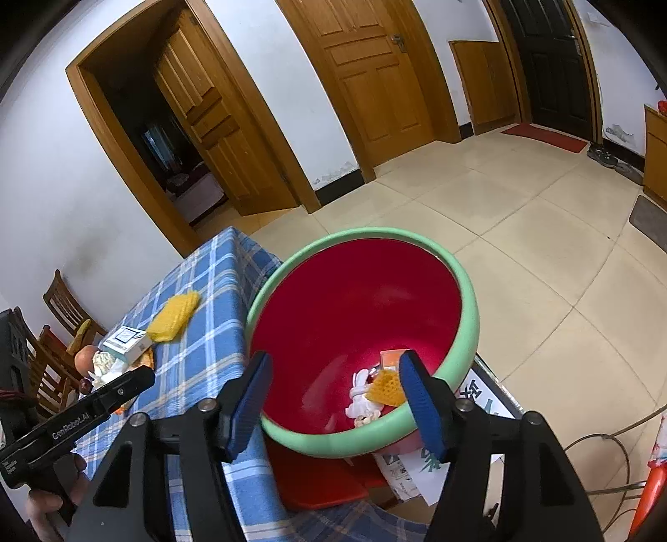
Q1. What depth does the camera see the point at (239, 236) at?
A1. It's 45.8 cm away.

Q2. What depth does the camera see the point at (322, 311) at?
A2. It's 36.2 cm away.

Q3. What depth does the camera see the bin located at (467, 309) at?
A3. It's 16.7 cm away.

Q4. What depth does the camera see the point at (127, 335) at?
A4. It's 26.7 cm away.

Q5. What depth does the camera see the point at (288, 171) at?
A5. It's 143.9 cm away.

Q6. What depth does the camera see the point at (174, 350) at?
A6. It's 26.2 cm away.

Q7. What distance separates the point at (487, 211) from the camera?
A7. I'd estimate 100.8 cm.

